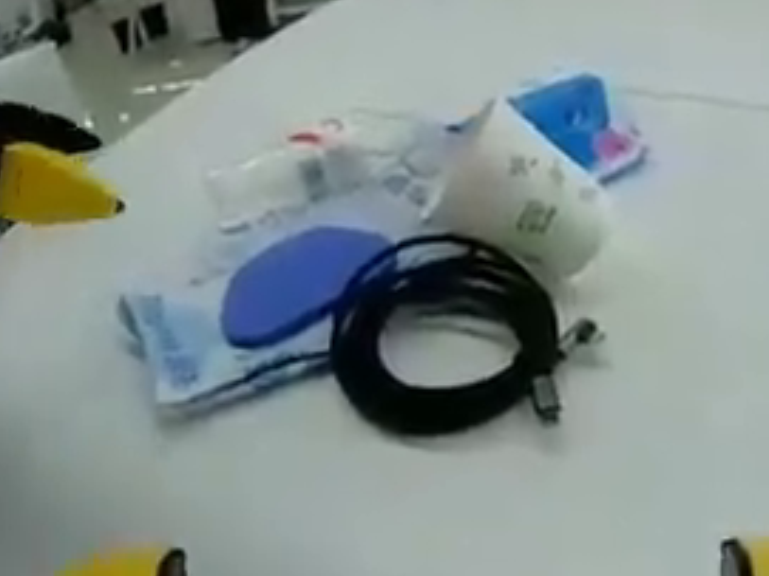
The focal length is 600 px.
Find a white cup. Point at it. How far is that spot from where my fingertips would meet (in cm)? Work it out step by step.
Where the fingertips would meet: at (499, 546), depth ~ 12.8 cm
White cup: at (512, 194), depth ~ 28.1 cm
Ahead = object depth - fingertip depth = 28.1 - 12.8 = 15.3 cm
Right of the fingertips ~ 1.9 cm
Down from the fingertips ~ -10.6 cm
Distance = sqrt(ahead**2 + right**2 + down**2) = sqrt(15.3**2 + 1.9**2 + (-10.6)**2) = 18.7 cm
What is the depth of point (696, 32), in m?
0.622
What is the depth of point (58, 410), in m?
0.299
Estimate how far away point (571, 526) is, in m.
0.216
